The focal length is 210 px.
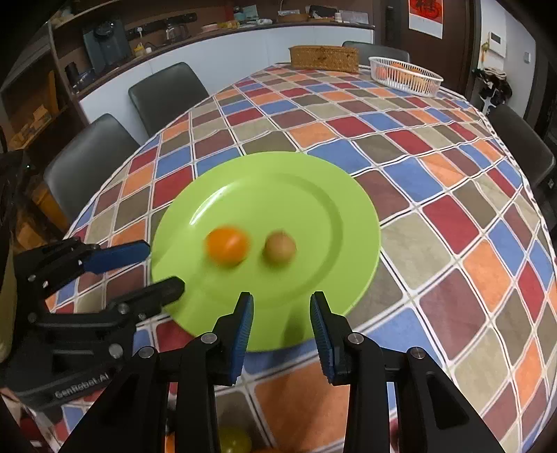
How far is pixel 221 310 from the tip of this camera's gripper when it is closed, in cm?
5.8

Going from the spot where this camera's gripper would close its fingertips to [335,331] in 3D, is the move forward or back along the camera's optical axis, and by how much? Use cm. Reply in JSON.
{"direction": "back", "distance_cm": 4.5}

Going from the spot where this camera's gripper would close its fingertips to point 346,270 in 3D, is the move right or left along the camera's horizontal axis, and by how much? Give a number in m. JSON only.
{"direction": "right", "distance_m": 0.050}

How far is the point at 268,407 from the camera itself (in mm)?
122

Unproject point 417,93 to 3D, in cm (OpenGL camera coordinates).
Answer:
(40.9, 44.0, -43.5)

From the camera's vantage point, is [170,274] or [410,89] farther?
[410,89]

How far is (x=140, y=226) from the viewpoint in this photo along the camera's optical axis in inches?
9.42

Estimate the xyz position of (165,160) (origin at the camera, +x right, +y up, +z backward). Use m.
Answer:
(-0.209, 0.144, -0.326)

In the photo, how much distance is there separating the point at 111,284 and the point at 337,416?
0.270 m

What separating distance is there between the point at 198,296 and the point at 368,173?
23.3 centimetres

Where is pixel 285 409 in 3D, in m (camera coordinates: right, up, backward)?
(0.003, -0.122, -0.120)

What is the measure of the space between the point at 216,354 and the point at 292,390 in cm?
9.1

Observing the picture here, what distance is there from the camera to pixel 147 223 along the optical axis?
24.0 cm

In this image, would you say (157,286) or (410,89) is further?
(410,89)

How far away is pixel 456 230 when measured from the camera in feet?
0.603

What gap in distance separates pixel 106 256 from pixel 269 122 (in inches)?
13.31

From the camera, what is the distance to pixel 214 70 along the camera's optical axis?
37.61 inches

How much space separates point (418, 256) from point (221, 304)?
183mm

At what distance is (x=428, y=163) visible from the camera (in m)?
0.249

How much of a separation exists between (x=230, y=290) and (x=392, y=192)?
0.202 m

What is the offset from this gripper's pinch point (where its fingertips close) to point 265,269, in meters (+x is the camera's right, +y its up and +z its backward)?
(-0.015, 0.011, -0.053)

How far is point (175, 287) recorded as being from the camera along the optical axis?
0.402 ft

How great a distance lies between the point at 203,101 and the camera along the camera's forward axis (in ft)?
1.632

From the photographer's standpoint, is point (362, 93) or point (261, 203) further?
point (362, 93)

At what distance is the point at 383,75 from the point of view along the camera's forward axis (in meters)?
0.480

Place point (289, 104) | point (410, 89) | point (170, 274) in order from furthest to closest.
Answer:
point (410, 89)
point (289, 104)
point (170, 274)

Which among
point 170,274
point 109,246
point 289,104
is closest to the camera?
point 170,274
